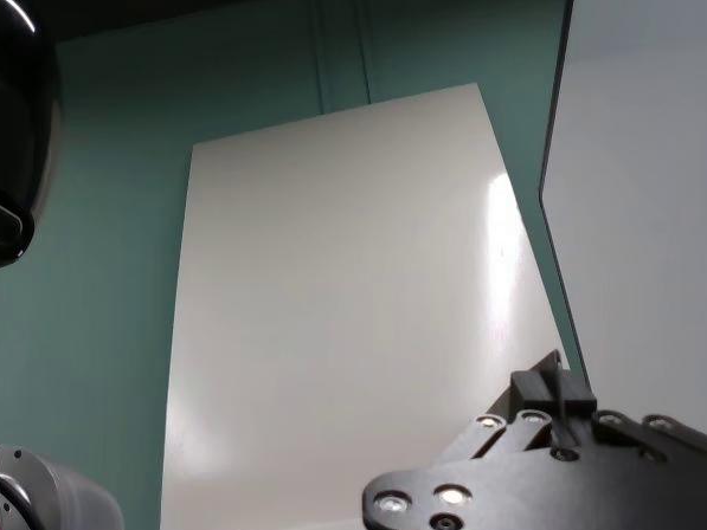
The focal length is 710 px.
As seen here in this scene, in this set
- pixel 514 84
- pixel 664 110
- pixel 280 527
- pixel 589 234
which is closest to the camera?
pixel 664 110

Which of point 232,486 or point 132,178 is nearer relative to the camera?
point 232,486

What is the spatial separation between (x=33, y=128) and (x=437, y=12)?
1809 millimetres

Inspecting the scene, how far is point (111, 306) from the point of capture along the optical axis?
6.217ft

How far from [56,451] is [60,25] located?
1367mm

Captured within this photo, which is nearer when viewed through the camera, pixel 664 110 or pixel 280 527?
pixel 664 110

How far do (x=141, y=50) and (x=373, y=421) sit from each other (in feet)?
4.765

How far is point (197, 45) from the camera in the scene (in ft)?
7.235

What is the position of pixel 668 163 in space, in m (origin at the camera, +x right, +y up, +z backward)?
(0.268, 0.086, -0.611)

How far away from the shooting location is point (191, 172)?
195.3cm

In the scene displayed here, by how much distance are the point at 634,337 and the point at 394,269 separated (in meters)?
0.861

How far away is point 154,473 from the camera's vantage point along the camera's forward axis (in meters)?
1.673

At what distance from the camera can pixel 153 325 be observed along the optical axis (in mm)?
1842

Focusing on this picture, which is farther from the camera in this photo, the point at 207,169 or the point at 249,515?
the point at 207,169

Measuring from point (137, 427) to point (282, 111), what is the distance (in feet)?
3.079

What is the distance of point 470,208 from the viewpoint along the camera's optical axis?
1687mm

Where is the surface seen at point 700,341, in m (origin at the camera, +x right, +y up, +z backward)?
(0.337, -0.074, -0.696)

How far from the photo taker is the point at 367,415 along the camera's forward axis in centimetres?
142.6

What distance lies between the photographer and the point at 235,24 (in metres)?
2.205

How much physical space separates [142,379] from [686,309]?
1397 millimetres

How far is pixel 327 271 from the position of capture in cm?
166.0

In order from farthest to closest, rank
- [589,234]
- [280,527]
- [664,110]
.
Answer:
[280,527] → [589,234] → [664,110]

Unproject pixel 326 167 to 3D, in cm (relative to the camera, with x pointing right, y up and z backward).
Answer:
(-7.0, 25.3, -186.0)
